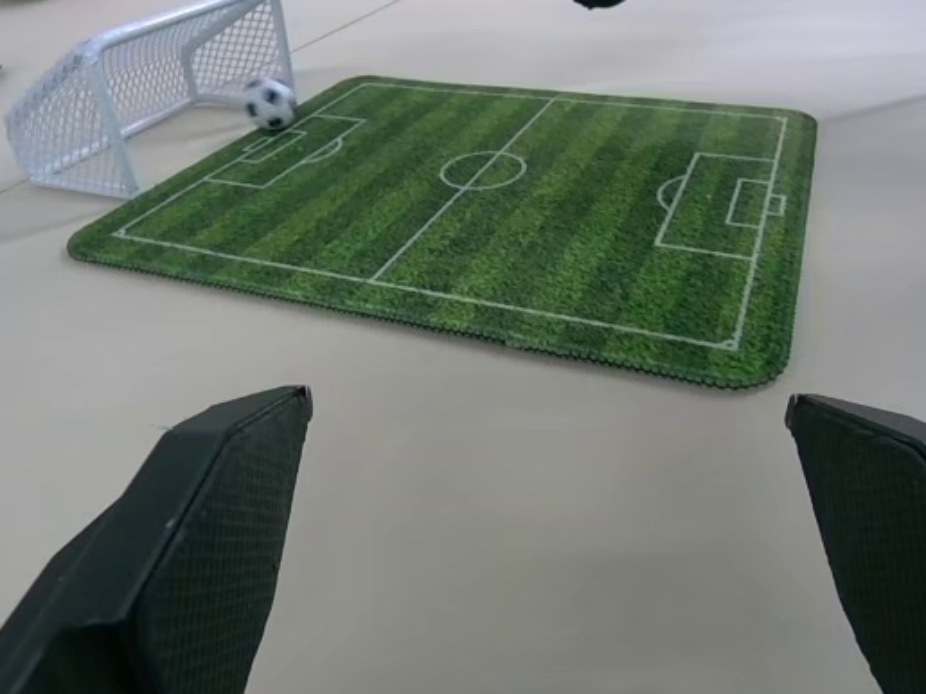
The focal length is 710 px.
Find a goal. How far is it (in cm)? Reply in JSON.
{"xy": [106, 97], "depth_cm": 24.4}
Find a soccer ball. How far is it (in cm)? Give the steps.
Pixel: (270, 99)
Edges: (245, 104), (295, 104)
Size in pixels = 295 - 245 = 50 px
Real size ≈ 2.2 cm
Distance = focal length × real size / size in pixels = 710 × 2.2 / 50 = 31.2 cm
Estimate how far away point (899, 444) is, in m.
0.077
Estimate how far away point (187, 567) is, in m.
0.064
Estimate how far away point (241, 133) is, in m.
0.320
